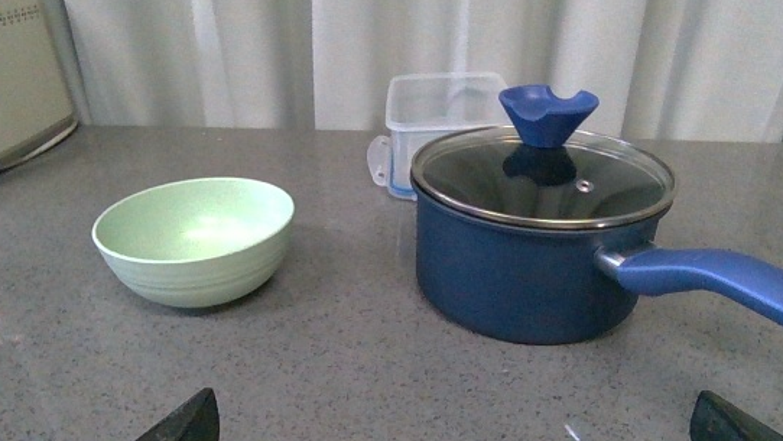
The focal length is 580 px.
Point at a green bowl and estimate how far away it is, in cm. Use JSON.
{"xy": [191, 243], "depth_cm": 44.7}
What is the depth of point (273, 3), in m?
0.68
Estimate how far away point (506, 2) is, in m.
0.65
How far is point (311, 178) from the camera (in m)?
0.60
